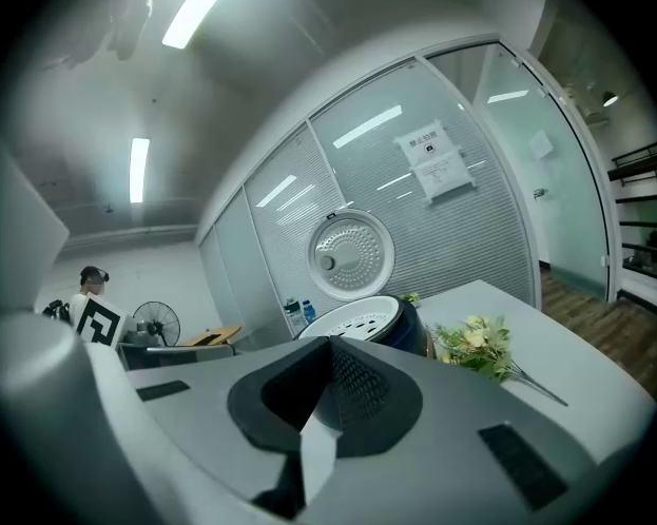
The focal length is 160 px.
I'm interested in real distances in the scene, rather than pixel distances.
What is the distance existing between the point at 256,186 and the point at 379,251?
173.5 centimetres

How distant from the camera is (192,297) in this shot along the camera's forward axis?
2556 mm

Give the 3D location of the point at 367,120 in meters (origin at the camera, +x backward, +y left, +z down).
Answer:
(-0.921, -0.291, -1.050)

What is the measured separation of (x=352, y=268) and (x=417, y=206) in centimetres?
76.9

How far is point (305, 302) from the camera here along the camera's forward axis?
2.848 ft

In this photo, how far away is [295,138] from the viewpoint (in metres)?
1.25

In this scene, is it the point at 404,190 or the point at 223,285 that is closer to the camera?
the point at 404,190

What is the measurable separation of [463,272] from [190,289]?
4.03 meters

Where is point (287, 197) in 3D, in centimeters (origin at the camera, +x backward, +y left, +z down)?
(-140.4, 38.7, -60.9)

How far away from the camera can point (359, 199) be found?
1.08m

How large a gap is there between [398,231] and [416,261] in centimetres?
23.6

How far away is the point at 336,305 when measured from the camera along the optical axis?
133.7 cm

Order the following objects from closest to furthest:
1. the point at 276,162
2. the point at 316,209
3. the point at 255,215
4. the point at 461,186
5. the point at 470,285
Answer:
1. the point at 470,285
2. the point at 461,186
3. the point at 316,209
4. the point at 276,162
5. the point at 255,215

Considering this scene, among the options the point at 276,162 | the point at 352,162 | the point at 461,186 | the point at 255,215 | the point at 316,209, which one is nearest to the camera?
the point at 461,186

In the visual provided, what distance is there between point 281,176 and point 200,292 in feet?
9.45

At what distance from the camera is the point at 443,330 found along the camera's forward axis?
328mm

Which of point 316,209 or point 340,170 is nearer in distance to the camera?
point 340,170

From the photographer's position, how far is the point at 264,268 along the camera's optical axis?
1746mm

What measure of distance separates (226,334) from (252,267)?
0.85 meters

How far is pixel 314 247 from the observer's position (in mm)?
496

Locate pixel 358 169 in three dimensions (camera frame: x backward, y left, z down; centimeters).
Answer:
(-104.1, -21.5, -67.6)

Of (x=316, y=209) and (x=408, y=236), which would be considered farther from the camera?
(x=316, y=209)

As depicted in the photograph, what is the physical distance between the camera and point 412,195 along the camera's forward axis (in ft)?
2.97
